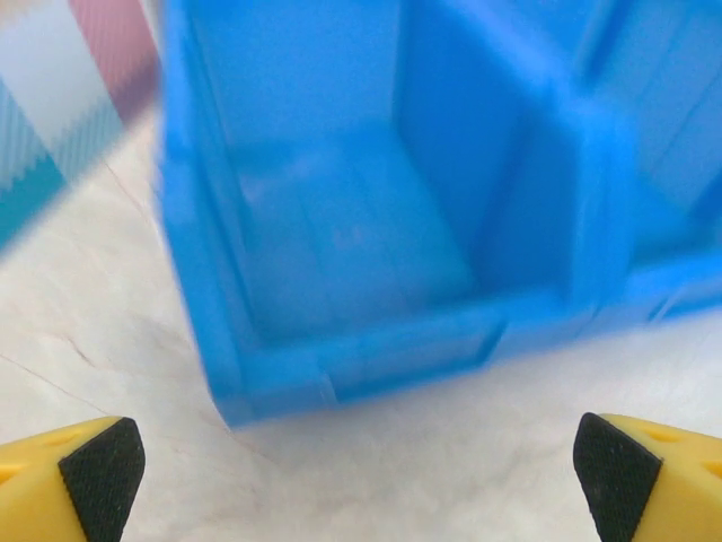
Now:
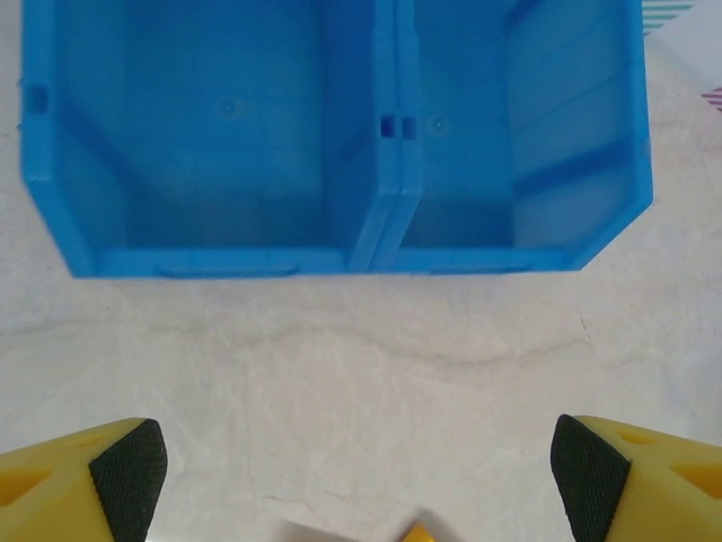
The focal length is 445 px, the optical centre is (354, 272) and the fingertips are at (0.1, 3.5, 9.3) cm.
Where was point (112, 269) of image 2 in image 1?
[266, 379]
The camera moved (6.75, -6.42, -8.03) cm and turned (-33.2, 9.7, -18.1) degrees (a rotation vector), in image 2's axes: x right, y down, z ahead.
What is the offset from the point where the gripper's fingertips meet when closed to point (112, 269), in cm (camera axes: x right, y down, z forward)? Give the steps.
In image 1: (266, 379)
Lens distortion: small
With the camera's turn undone = (266, 379) rotated by (33.2, -9.7, 18.1) degrees = (188, 64)
Parallax in y = 64 - 269 = -205 px
Pixels from centre = 64 - 272 = -208 px
Depth = (focal length × move down - pixels from centre × move ahead) / parallax = (445 × (-6.42) - (-208) × (-8.03)) / (-205) = (-2856.9 - 1670.24) / (-205) = -4527.14 / (-205) = 22.1 cm
Right of the camera ≈ -12.2 cm
Down from the camera ≈ -0.2 cm
Offset = (right, down, depth) - fingertips = (-12.2, -0.2, 22.1) - (0.1, 3.5, 9.3) = (-12.3, -3.7, 12.8) cm
Between the fingers? no
